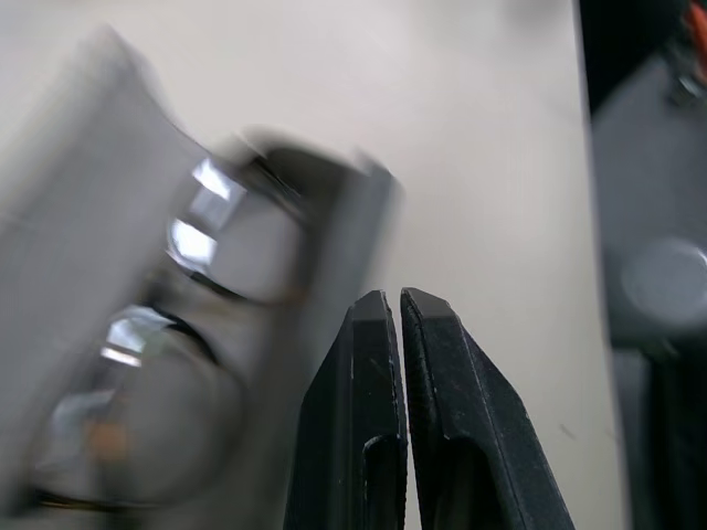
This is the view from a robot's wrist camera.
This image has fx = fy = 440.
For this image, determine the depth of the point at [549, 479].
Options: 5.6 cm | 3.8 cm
5.6 cm
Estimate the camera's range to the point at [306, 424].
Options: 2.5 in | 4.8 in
2.5 in
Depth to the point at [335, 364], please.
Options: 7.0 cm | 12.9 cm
7.0 cm
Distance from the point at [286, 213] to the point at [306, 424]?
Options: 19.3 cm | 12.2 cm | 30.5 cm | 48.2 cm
12.2 cm
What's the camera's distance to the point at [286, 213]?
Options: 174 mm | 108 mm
174 mm
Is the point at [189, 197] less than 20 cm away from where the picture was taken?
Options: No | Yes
Yes
